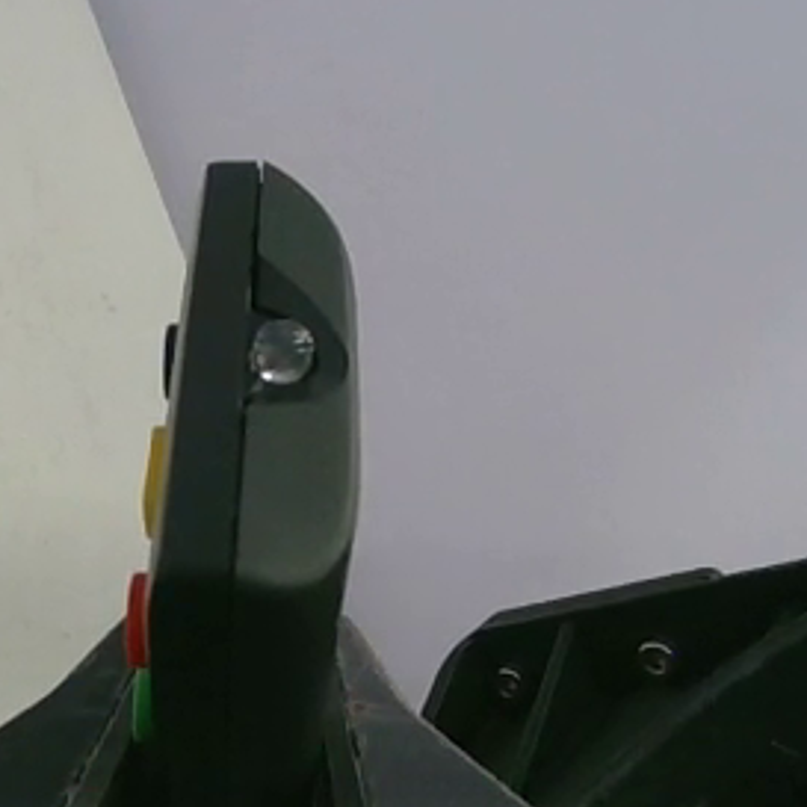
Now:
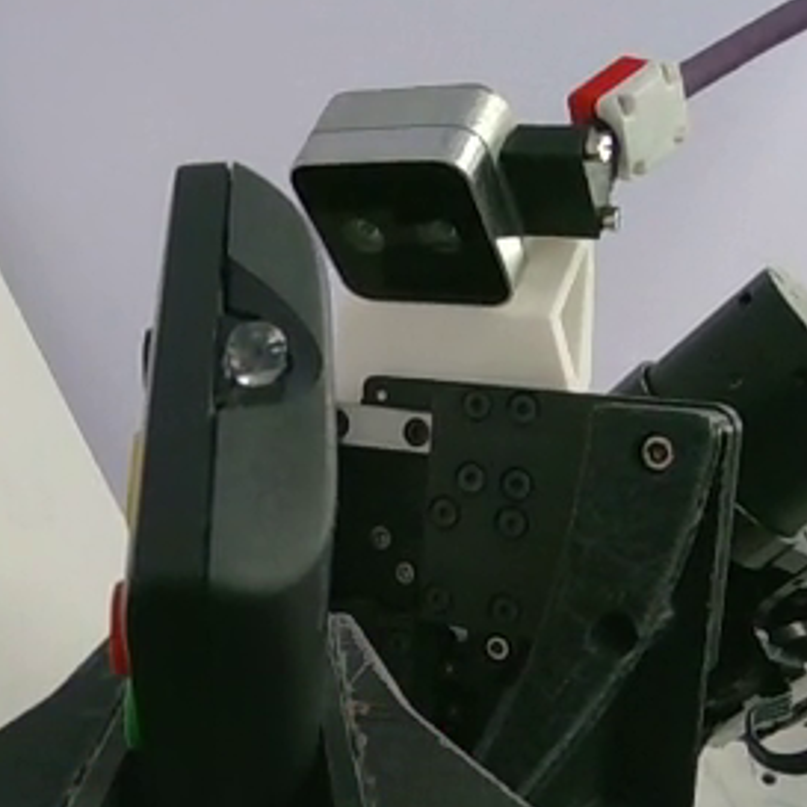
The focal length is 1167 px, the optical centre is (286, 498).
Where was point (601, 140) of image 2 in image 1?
moved
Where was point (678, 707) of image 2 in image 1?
moved
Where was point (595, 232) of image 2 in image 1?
moved
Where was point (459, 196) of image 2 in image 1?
moved
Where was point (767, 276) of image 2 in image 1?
moved
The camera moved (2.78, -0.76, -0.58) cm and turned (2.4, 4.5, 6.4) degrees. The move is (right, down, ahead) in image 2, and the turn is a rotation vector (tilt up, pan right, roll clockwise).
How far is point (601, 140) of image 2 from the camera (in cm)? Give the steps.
Same point in image 1: it moved, so can't triangulate
Depth ≈ 22.6 cm
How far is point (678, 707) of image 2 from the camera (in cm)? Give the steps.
Same point in image 1: it moved, so can't triangulate
Depth ≈ 21.4 cm
